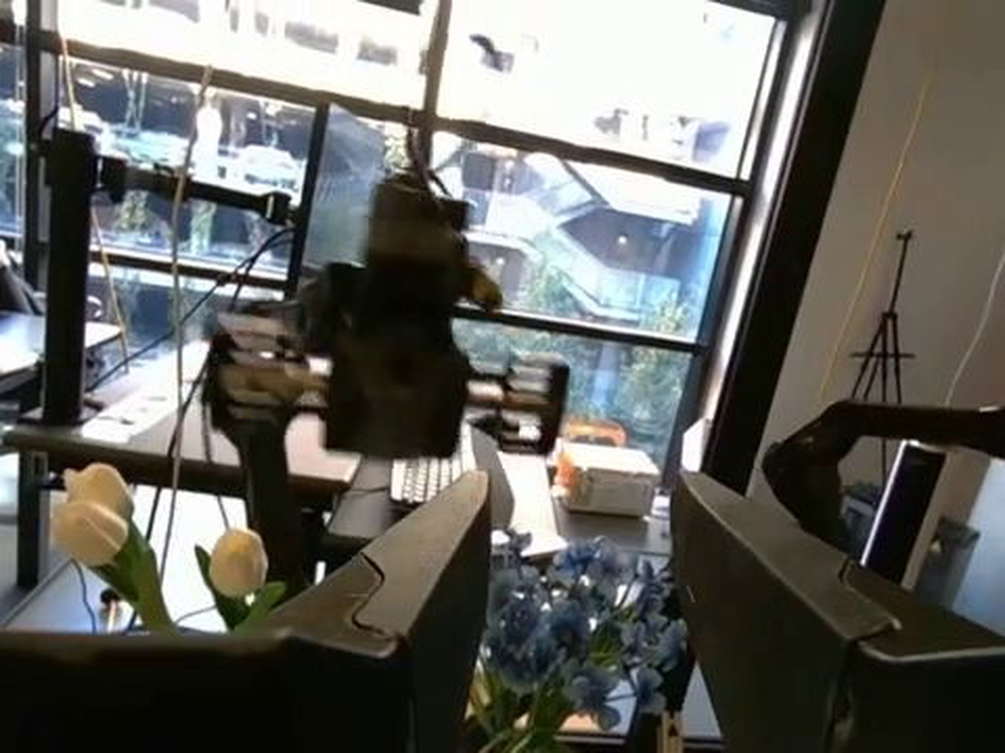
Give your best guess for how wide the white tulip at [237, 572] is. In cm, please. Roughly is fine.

3

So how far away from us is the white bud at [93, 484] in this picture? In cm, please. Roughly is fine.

43

